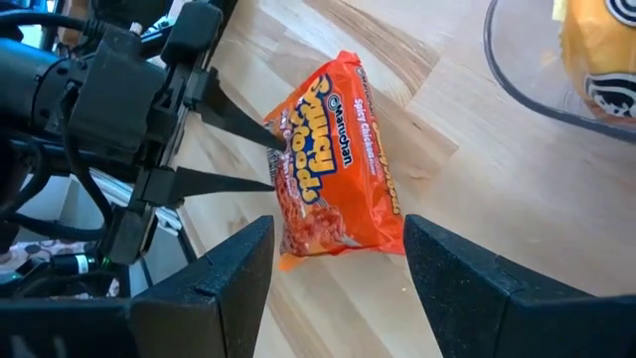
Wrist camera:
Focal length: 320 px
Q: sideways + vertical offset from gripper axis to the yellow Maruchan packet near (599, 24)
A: 2.3 inches right and 2.5 inches up.
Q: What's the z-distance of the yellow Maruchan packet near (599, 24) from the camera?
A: Somewhere near 3.1 inches.
